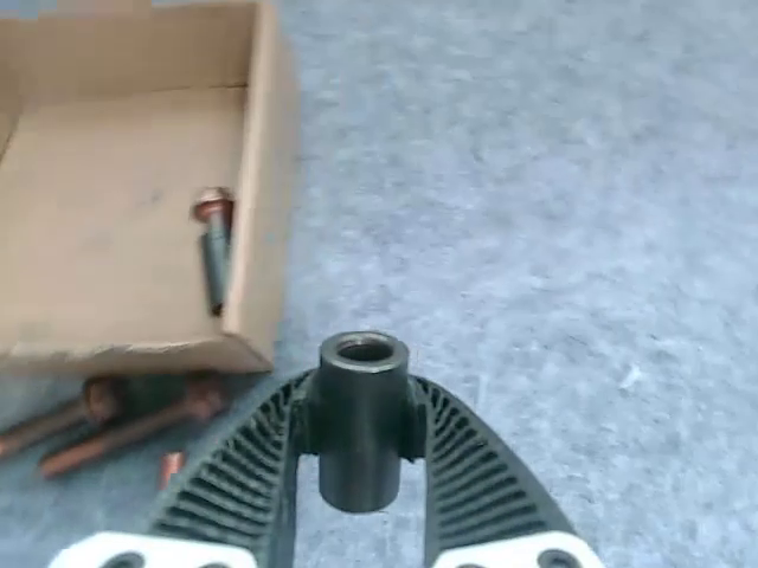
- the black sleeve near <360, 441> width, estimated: 2.4 centimeters.
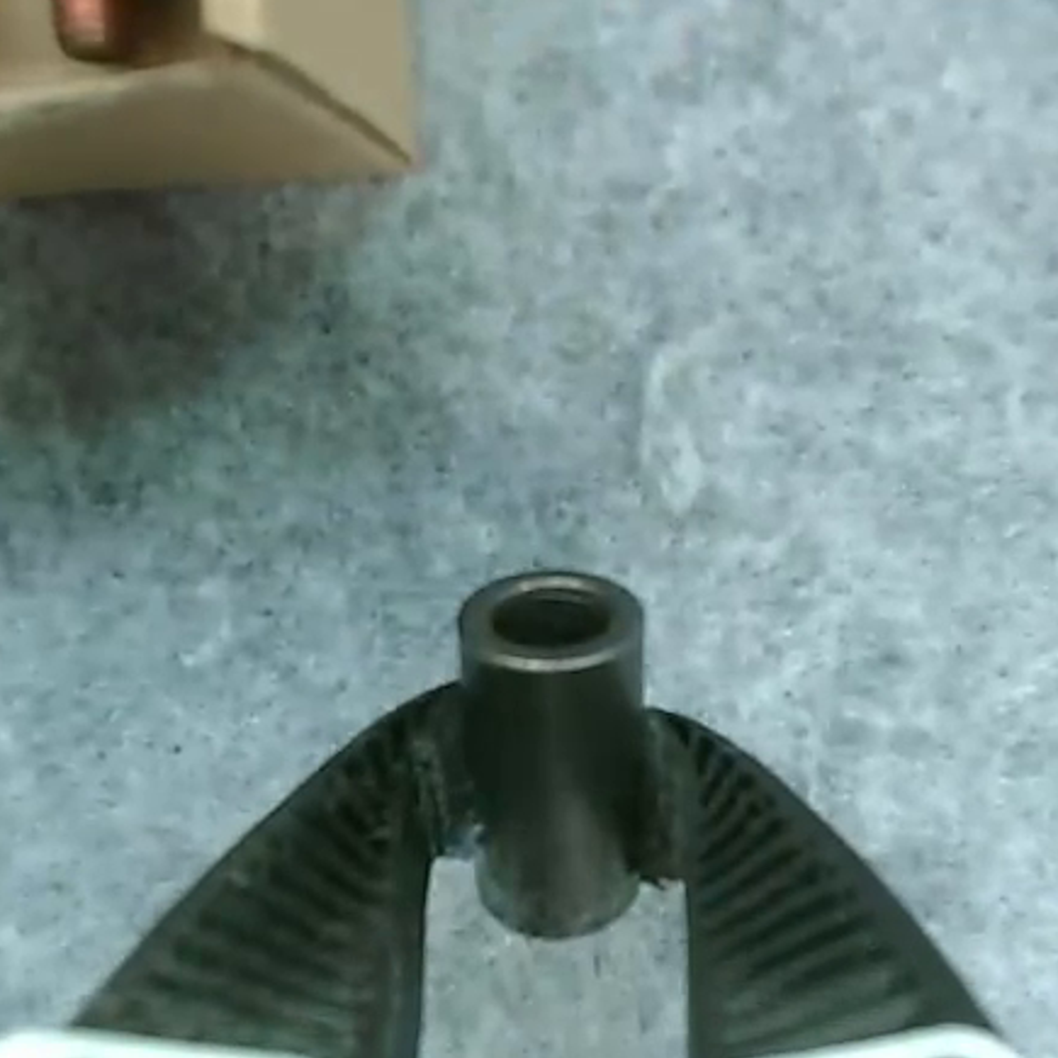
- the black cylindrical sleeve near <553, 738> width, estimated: 2.0 centimeters.
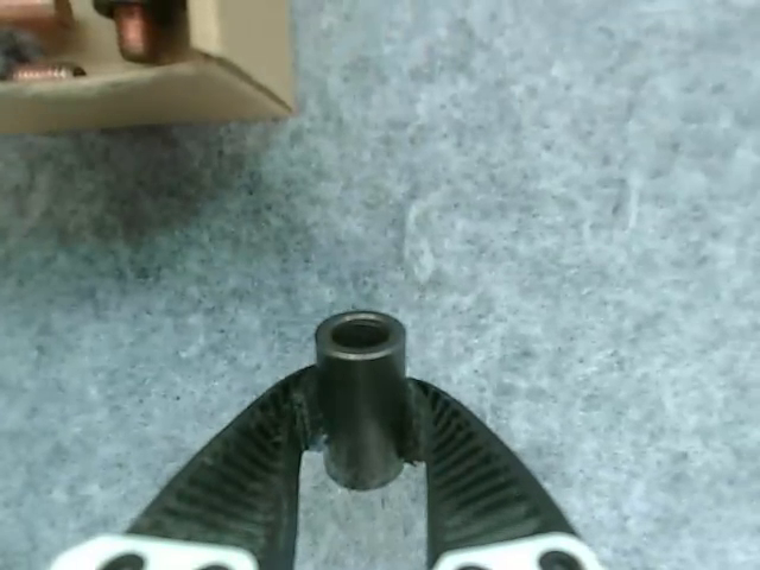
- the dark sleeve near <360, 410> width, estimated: 2.0 centimeters.
